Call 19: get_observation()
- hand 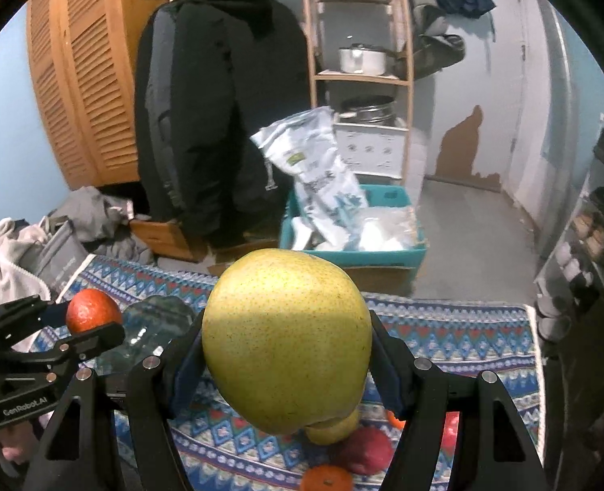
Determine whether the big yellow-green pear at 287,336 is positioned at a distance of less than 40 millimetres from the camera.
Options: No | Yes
No

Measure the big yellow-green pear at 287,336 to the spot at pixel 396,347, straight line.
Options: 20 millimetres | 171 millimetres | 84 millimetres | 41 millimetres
41 millimetres

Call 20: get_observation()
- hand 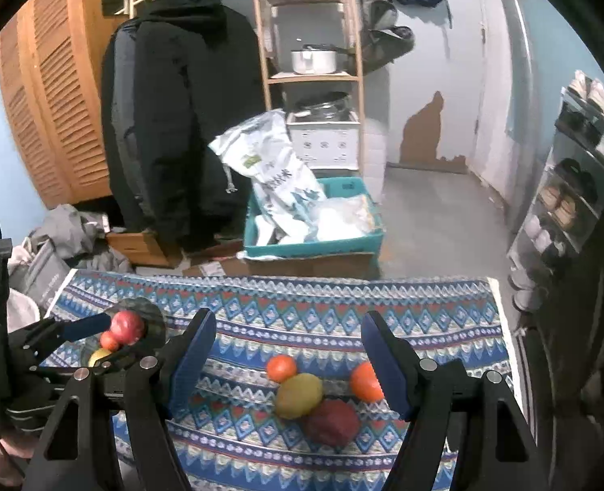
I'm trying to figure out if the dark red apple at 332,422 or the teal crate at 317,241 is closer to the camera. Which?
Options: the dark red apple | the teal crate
the dark red apple

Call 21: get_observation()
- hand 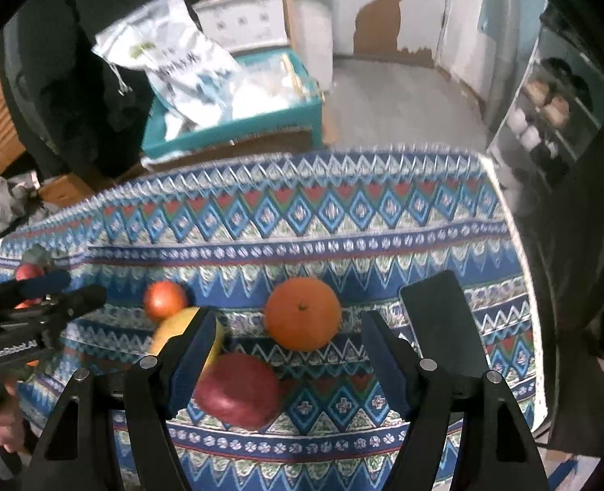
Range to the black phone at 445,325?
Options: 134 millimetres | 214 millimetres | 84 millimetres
214 millimetres

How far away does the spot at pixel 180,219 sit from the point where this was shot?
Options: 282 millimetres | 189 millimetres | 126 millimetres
282 millimetres

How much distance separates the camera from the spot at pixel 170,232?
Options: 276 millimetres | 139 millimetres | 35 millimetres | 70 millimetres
276 millimetres

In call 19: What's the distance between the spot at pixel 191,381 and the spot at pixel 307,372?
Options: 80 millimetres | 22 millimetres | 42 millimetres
42 millimetres

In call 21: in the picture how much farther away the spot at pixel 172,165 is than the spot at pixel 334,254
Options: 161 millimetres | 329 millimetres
161 millimetres

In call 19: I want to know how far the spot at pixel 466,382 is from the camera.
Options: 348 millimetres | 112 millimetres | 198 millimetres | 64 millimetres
64 millimetres

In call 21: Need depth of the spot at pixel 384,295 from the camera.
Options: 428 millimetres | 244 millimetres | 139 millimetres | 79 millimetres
244 millimetres

